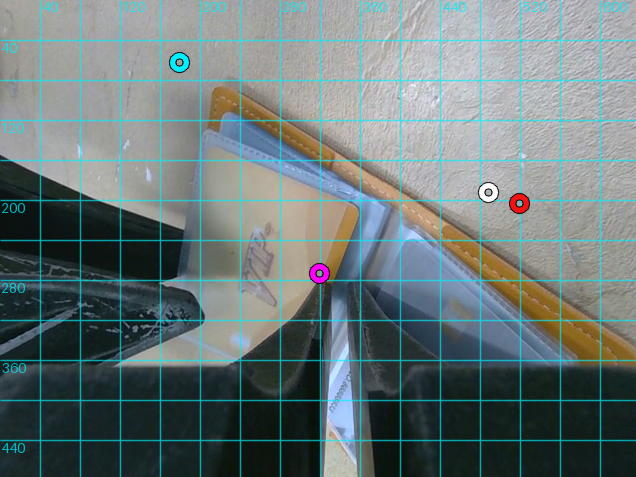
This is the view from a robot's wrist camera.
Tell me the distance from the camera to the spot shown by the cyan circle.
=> Approx. 7.2 inches.
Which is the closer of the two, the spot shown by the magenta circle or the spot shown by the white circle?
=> The spot shown by the white circle.
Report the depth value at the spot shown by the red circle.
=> Approx. 4.4 inches.
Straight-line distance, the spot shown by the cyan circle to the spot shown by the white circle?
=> Approx. 5.4 inches.
